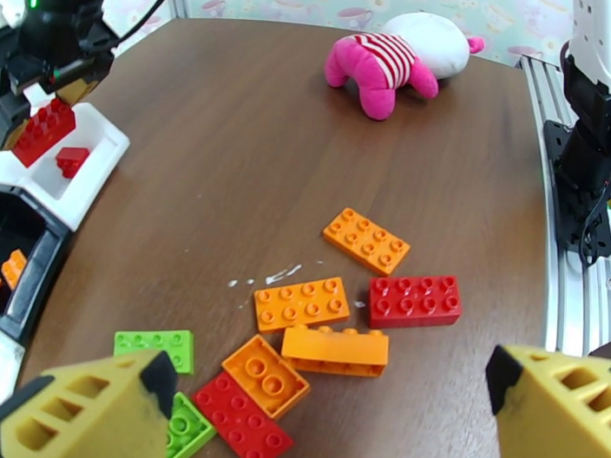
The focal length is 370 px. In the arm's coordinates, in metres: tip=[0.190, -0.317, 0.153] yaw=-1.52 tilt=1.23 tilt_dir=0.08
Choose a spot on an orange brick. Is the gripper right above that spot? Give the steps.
Orange brick: at (257, 368)
Spot straight below the gripper: (340, 433)
Offset right in the picture ≈ -0.052 m
Offset up in the picture ≈ 0.042 m
Picture right, in the arm's axes = (cos(yaw), sin(yaw)) = (cos(-1.52), sin(-1.52)) = (0.051, -0.999)
Picture up, in the arm's axes = (-sin(yaw), cos(yaw)) = (0.999, 0.051)
Move = offset right × picture right + offset up × picture up = -0.052 × (0.051, -0.999) + 0.042 × (0.999, 0.051) = (0.039, 0.054) m
Goal = tip + move = (0.190, -0.317) + (0.039, 0.054) = (0.229, -0.263) m
Length of the move = √(0.039² + 0.054²) = 0.067 m
Lined up (within 0.02 m)? 0.067 ≥ 0.02, so no
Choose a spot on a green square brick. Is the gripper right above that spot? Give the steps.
Green square brick: at (175, 342)
Spot straight below the gripper: (340, 433)
Offset right in the picture ≈ -0.112 m
Offset up in the picture ≈ 0.056 m
Picture right, in the arm's axes = (cos(yaw), sin(yaw)) = (cos(-1.52), sin(-1.52)) = (0.051, -0.999)
Picture up, in the arm's axes = (-sin(yaw), cos(yaw)) = (0.999, 0.051)
Move = offset right × picture right + offset up × picture up = -0.112 × (0.051, -0.999) + 0.056 × (0.999, 0.051) = (0.050, 0.115) m
Goal = tip + move = (0.190, -0.317) + (0.050, 0.115) = (0.240, -0.202) m
Length of the move = √(0.050² + 0.115²) = 0.125 m
Lined up (within 0.02 m)? 0.125 ≥ 0.02, so no
